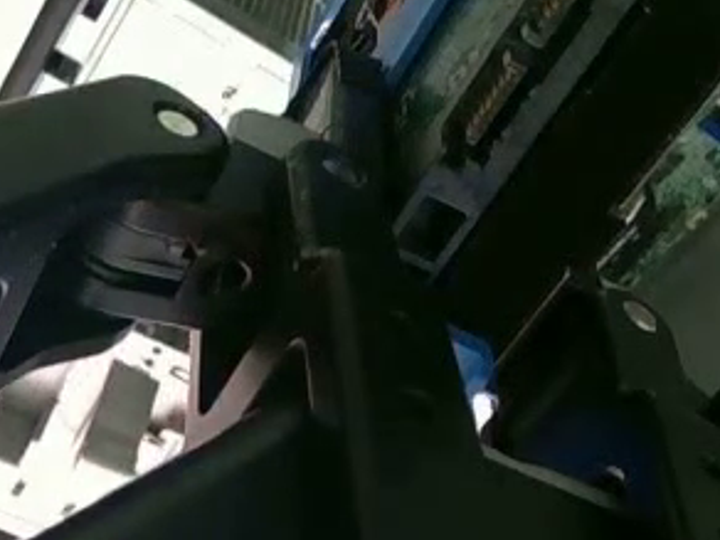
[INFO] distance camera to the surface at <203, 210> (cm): 11.0
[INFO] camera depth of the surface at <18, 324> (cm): 9.9
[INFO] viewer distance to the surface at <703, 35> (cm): 10.6
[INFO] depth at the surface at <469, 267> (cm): 12.5
